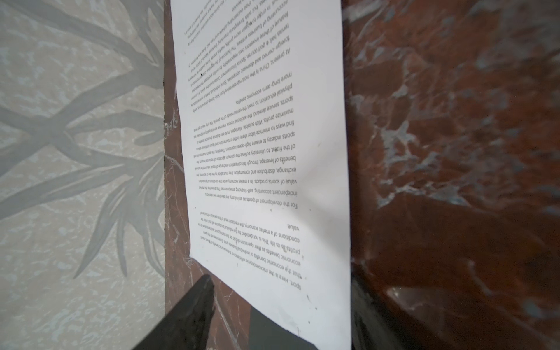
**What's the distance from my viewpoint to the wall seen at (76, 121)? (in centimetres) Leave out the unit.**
28.1

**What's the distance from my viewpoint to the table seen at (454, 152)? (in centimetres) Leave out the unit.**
6.7

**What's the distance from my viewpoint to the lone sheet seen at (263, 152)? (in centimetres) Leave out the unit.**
12.9

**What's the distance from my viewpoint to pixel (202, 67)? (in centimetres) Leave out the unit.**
18.6

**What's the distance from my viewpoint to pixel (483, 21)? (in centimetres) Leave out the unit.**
6.0

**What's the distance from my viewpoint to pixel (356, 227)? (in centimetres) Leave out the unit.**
9.3

